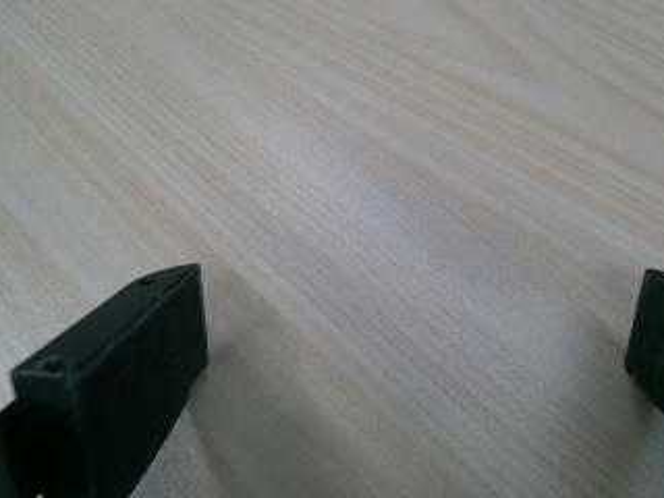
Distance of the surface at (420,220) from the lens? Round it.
Roughly 11 cm.

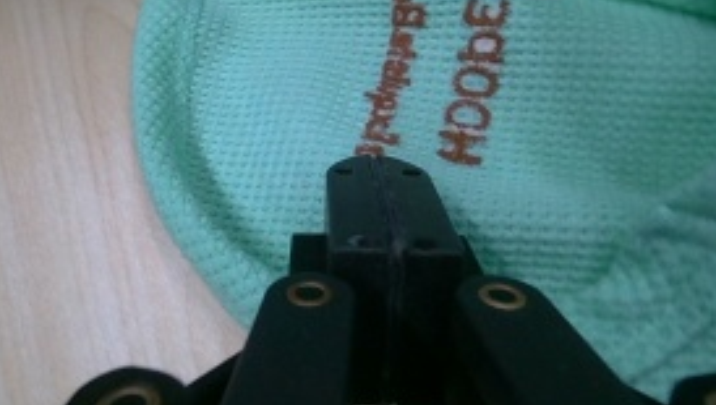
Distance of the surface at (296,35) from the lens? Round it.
Roughly 14 cm.

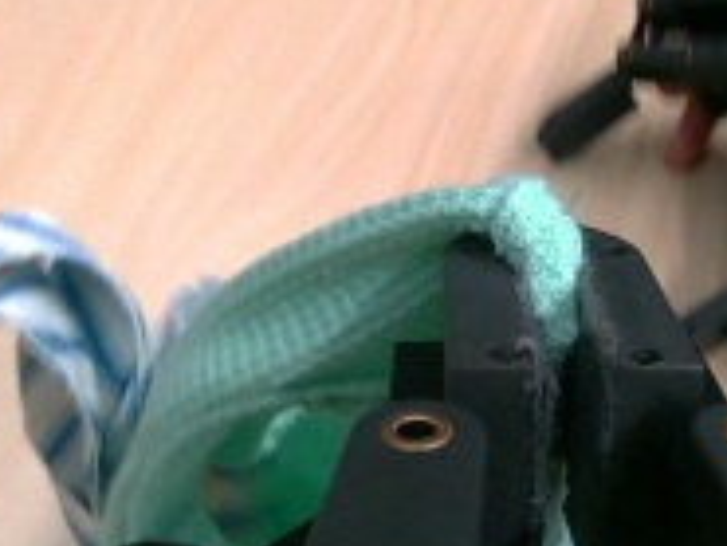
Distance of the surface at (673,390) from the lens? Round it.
Roughly 7 cm.

